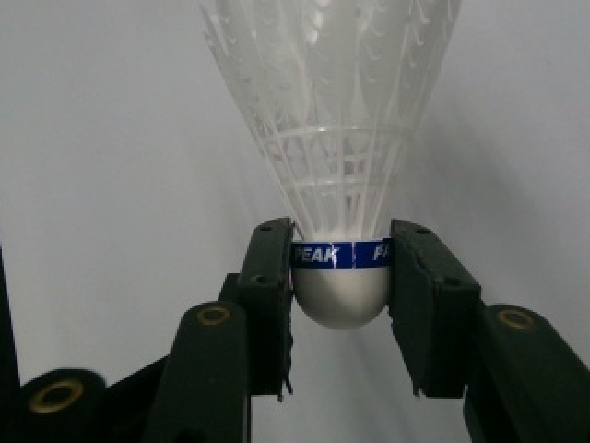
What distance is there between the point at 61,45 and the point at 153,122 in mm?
75

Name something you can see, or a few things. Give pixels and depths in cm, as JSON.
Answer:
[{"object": "white shuttlecock", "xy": [334, 139], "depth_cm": 8.2}]

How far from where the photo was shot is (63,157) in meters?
0.187

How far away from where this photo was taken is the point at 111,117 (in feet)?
0.618

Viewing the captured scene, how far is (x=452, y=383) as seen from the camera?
0.074 meters

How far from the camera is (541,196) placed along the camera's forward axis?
14.7 cm

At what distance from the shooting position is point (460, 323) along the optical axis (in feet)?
0.234

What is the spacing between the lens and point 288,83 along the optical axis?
7.9 centimetres

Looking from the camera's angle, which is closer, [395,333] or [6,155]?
[395,333]

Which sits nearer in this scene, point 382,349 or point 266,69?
point 266,69

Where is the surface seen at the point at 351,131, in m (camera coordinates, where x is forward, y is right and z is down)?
(0.081, 0.011, -0.018)

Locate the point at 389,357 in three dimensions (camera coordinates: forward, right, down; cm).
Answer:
(14.0, 3.3, 4.7)

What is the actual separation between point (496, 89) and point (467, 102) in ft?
0.043

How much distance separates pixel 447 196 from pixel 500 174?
0.073 ft

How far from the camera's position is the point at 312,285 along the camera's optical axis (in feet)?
0.297

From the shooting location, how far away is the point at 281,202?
16.3cm

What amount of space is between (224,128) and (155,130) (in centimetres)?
3.2

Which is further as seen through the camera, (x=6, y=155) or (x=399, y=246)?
(x=6, y=155)
